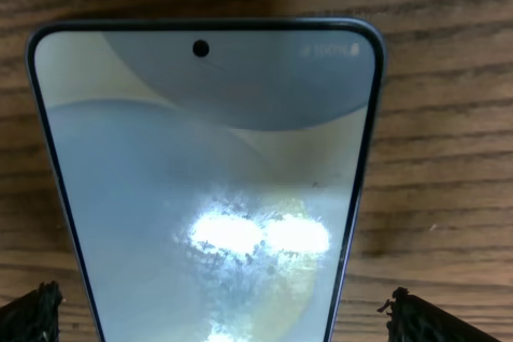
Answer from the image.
Input: Find the gripper displacement, left-right and up-down in the camera view, that aligns it with the phone near (209, 114). In cm, please.
Output: 0.3 cm to the left, then 5.2 cm up
Input: Report the distance the phone near (209, 114) lies ahead of the fingertips along the gripper's heading. In cm, please.
Output: 0.7 cm
